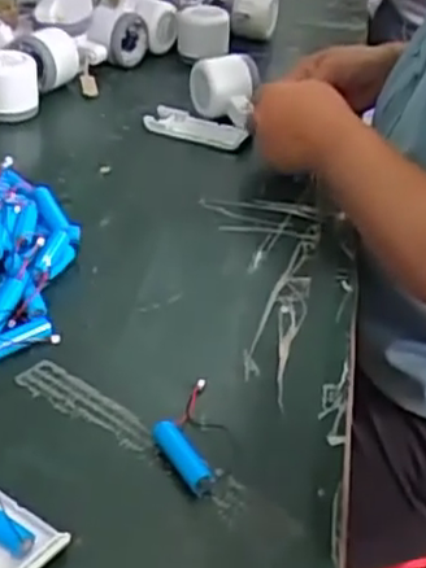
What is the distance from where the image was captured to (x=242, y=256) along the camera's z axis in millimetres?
679

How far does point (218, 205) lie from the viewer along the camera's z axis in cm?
72.6

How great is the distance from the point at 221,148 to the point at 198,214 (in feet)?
0.47

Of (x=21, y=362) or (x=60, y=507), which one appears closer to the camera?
(x=60, y=507)

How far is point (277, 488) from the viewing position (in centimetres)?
45.9

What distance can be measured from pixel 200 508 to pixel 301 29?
84.2cm

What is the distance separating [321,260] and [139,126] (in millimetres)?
282

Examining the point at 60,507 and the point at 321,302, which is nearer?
the point at 60,507

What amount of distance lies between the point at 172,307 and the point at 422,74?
0.30m

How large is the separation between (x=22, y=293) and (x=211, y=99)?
14.77 inches

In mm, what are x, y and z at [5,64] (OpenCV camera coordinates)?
(-206, -215, 847)

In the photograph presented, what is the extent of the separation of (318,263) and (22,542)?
34.6cm

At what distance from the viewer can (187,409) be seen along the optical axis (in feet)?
1.70

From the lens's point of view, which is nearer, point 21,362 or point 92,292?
point 21,362

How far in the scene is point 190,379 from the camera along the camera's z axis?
0.53 metres

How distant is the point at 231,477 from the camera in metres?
0.46

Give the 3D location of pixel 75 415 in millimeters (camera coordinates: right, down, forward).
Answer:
(-85, 82, 503)

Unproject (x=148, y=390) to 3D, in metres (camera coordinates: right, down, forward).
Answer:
(-0.041, 0.068, 0.519)

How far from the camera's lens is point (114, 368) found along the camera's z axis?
545 mm

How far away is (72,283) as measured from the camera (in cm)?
62.6

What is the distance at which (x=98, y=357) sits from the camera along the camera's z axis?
21.62 inches

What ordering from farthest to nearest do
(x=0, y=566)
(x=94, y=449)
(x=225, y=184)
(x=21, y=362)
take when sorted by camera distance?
(x=225, y=184) > (x=21, y=362) > (x=94, y=449) > (x=0, y=566)

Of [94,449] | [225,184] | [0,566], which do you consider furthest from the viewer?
[225,184]
